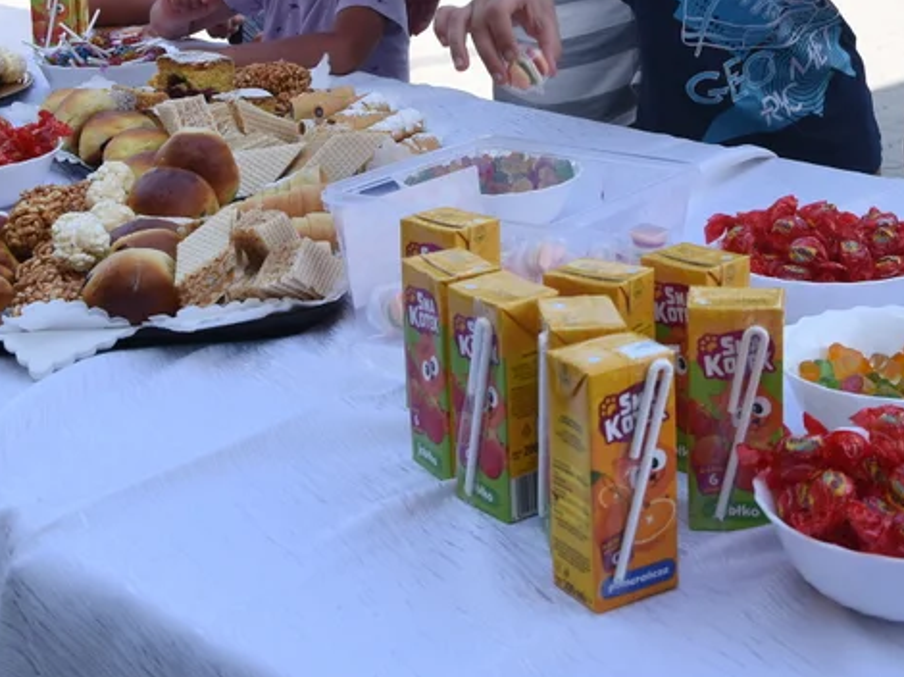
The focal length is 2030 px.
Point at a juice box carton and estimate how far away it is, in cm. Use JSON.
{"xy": [610, 472], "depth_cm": 92.6}
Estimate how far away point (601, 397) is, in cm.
91.8
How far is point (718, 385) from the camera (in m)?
0.99
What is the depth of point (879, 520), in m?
0.91
